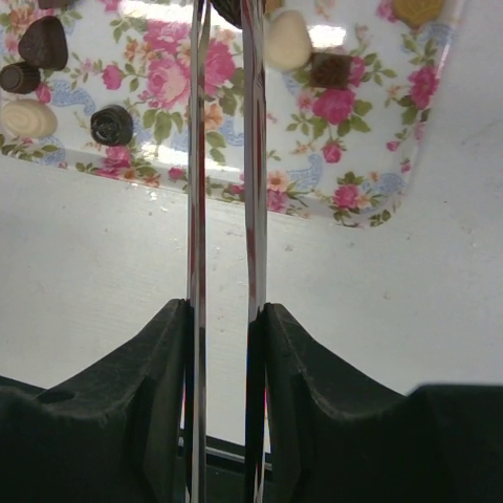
The fingertips would draw level with the round dark chocolate at (111, 119) after a forward move of 17.8 centimetres.
The fingertips would draw level with the flower-patterned tray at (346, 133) after a forward move of 16.2 centimetres.
